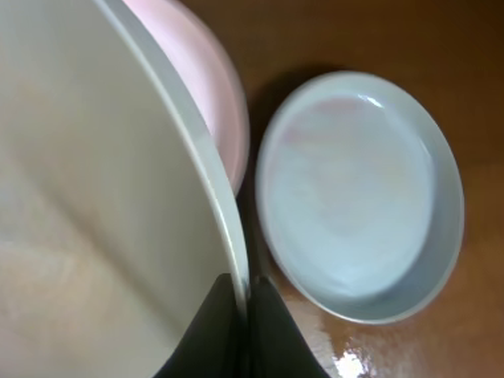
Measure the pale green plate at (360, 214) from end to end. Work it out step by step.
Actual size ~ 18.8 cm
Opposite edges: (360, 72), (360, 322)
Apparent size = 322 - 72 = 250 px
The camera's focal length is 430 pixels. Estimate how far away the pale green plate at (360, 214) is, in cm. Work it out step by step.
Distance from the camera = focal length * actual size / apparent size = 430 * 18.8 / 250 = 32.3 cm
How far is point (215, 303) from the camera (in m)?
0.078
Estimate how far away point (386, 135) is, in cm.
36.0
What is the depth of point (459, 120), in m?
0.400
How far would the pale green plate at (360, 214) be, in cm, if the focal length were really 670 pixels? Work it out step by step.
Distance from the camera = focal length * actual size / apparent size = 670 * 18.8 / 250 = 50.4 cm
